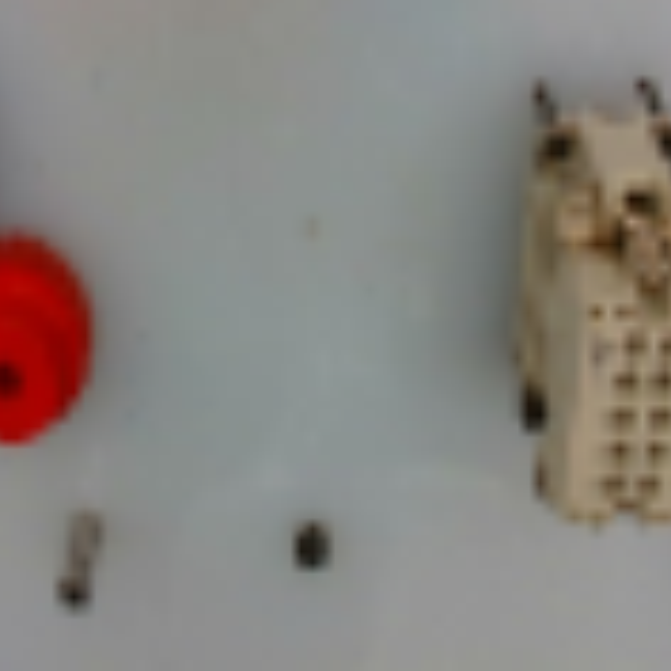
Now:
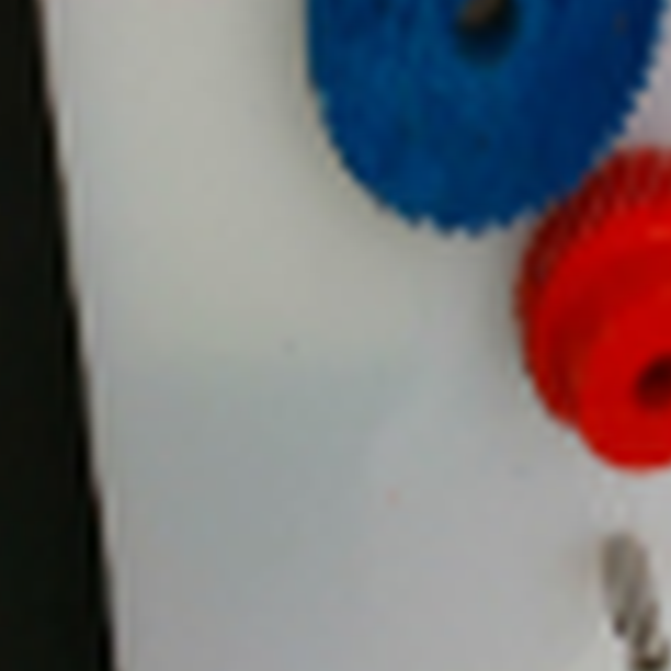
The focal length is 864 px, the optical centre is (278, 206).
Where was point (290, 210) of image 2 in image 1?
out of view
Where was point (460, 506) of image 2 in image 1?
out of view
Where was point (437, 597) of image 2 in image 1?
out of view
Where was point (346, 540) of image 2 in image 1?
out of view
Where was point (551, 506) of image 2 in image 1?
out of view
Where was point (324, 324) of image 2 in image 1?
out of view
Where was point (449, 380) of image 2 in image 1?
out of view
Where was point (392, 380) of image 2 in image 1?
out of view
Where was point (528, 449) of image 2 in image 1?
out of view
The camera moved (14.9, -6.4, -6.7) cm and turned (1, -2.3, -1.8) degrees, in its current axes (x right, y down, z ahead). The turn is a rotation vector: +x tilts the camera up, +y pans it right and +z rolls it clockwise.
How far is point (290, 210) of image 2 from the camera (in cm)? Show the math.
Same point in image 1: out of view, so can't triangulate
Depth: about 28.3 cm
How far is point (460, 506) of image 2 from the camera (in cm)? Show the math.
Same point in image 1: out of view, so can't triangulate
Depth: about 32.2 cm
